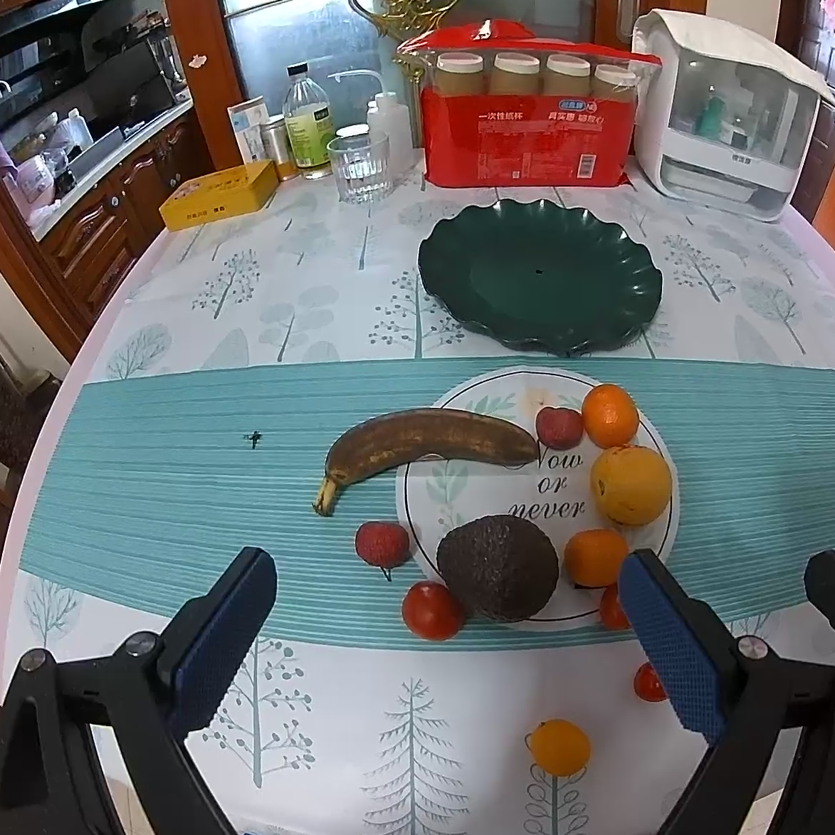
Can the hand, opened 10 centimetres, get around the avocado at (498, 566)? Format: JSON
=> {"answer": true}
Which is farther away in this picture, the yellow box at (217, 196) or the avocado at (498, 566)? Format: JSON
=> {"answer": "yellow box"}
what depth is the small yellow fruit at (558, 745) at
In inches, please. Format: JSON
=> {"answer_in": 7.3}
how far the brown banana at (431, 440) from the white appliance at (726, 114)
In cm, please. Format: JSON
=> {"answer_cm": 61.7}
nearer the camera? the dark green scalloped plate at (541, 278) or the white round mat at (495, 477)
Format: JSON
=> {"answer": "white round mat"}
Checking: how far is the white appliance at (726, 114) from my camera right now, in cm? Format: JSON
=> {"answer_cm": 39.3}
